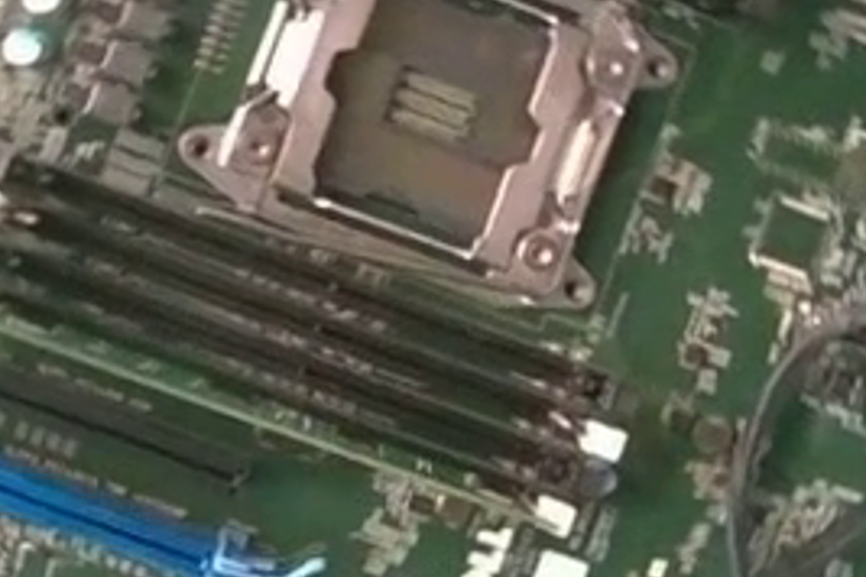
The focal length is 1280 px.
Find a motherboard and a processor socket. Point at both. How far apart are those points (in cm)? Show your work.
Motherboard: at (361, 111), depth ≈ 30.1 cm
Processor socket: at (439, 85), depth ≈ 30.4 cm
Difference in the image plane ≈ 1.9 cm
Depth difference = 30.4 - 30.1 = 0.3 cm
Straight-line distance = sqrt(difference in the image plane^2 + depth difference^2) = sqrt(1.9^2 + 0.3^2) = 1.9 cm
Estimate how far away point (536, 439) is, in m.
0.30
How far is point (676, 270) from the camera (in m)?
0.31
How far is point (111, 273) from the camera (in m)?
0.30
